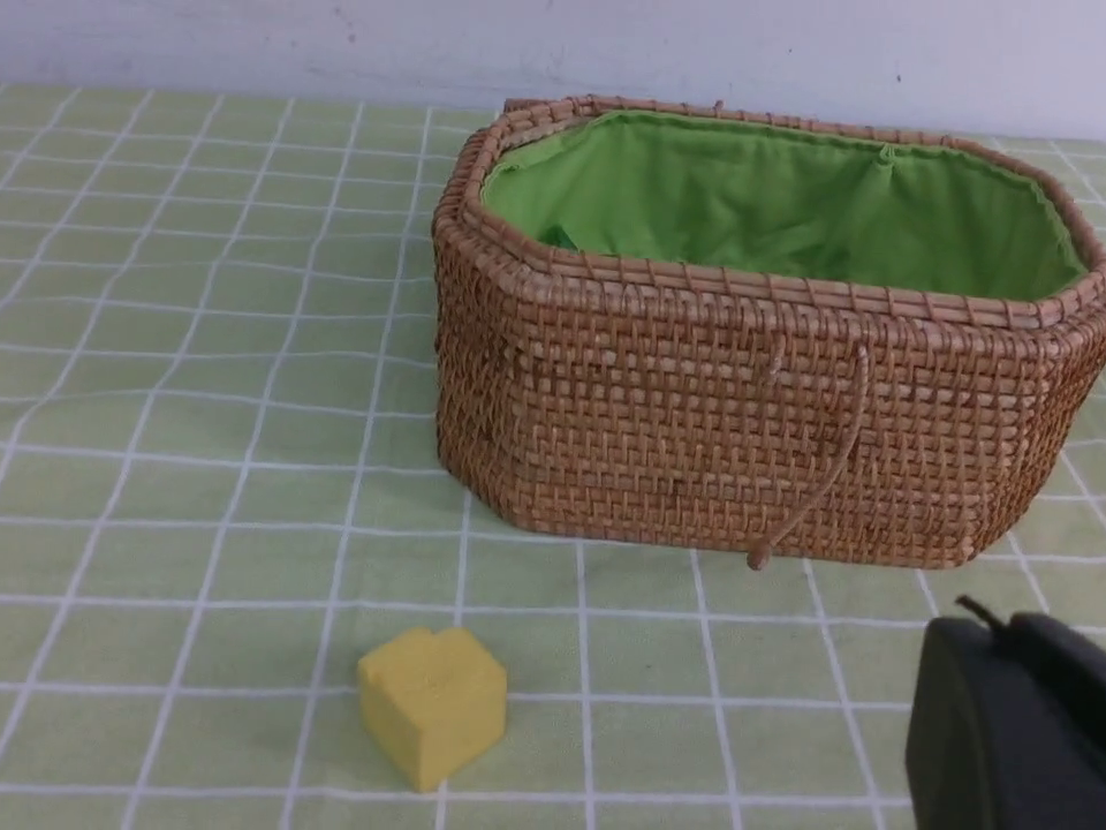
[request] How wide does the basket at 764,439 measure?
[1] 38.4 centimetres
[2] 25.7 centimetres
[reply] 2
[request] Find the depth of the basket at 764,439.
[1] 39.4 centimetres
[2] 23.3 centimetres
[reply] 1
